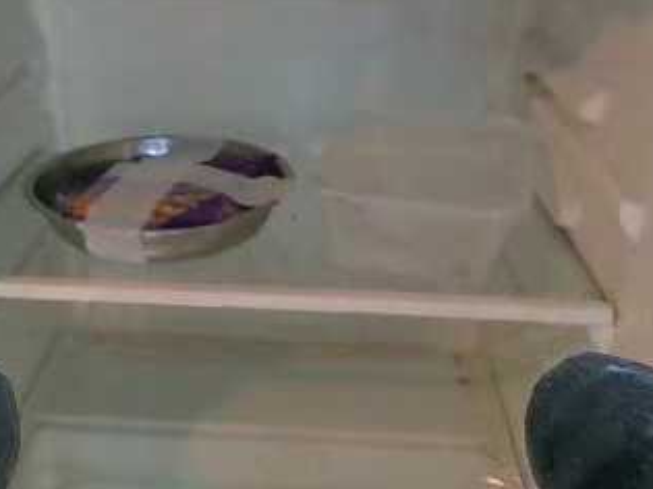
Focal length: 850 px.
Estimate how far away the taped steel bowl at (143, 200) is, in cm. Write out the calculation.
Real size ≈ 14.3 cm
Opposite edges: (32, 200), (278, 200)
Size in pixels = 278 - 32 = 246 px
Depth = focal length * real size / size in pixels = 850 * 14.3 / 246 = 49.4 cm
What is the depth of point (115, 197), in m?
0.484
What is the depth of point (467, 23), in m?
0.600
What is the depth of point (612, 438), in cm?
8.3
